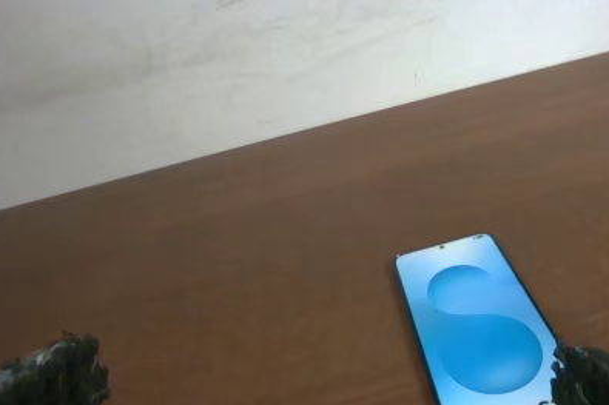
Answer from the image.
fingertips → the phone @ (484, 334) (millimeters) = 229
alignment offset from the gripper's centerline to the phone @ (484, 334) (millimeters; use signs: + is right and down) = (87, 137)
